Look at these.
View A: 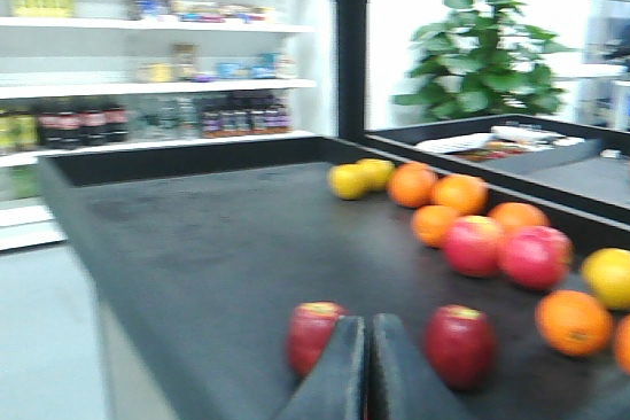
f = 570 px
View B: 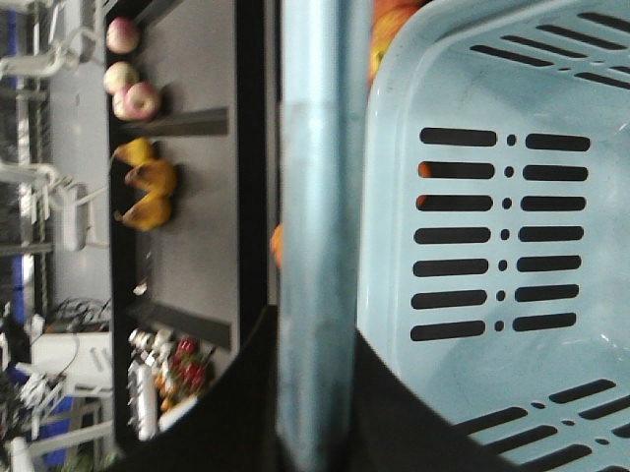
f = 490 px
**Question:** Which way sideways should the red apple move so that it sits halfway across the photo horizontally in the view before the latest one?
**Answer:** Left

